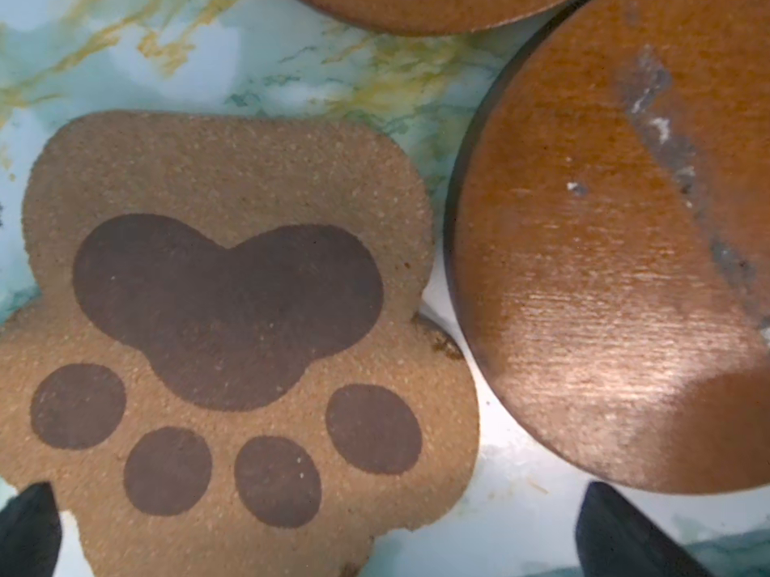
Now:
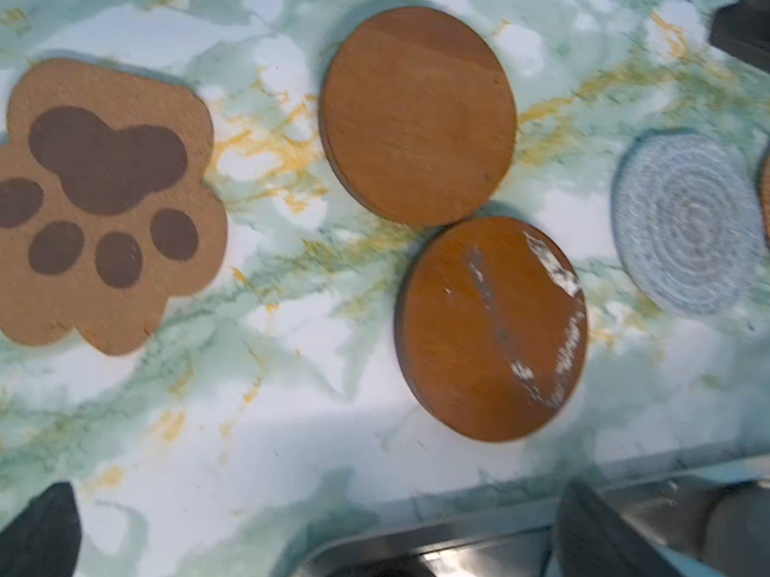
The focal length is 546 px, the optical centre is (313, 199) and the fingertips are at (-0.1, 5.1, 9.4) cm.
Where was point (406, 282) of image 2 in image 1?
[456, 182]
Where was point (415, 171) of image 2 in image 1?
out of view
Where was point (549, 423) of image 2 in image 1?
out of view
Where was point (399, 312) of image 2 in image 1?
[451, 256]
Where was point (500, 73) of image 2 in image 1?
out of view
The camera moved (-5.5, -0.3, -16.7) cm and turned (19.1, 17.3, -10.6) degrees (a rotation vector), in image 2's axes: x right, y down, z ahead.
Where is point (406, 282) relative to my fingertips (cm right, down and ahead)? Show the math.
Match in image 1: (456, 182)
Lens distortion: small
With the camera's turn undone = (456, 182) rotated by (-19.1, -17.3, 10.6) degrees = (274, 379)
Shift in x = 274 - 406 = -132 px
Pixels from centre = 274 - 313 = -39 px
Depth = (focal length * move right - pixels from centre * move ahead) / shift = (546 * (-5.5) - (-39) * (-16.7)) / (-132) = (-3003 - 651.3) / (-132) = -3654.3 / (-132) = 27.7 cm
Right of the camera: about 4.7 cm
Down from the camera: about 3.9 cm
From the fingertips = (right, down, depth) - fingertips = (4.7, 3.9, 27.7) - (-0.1, 5.1, 9.4) = (4.8, -1.2, 18.3) cm
Would closing now pinch that exact spot? no
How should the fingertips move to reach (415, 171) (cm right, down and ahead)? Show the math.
Match in image 1: out of view, so can't triangulate
Depth by eye: about 28.0 cm
Right of the camera = (x - centre x) * depth / focal length = (415 - 313) * 28.0 / 546 = 5.2 cm
Down from the camera = (y - centre y) * depth / focal length = (171 - 199) * 28.0 / 546 = -1.4 cm
From the fingertips = (right, down, depth) - fingertips = (5.2, -1.4, 28.0) - (-0.1, 5.1, 9.4) = (5.3, -6.5, 18.6) cm
Would closing now pinch that exact spot? no
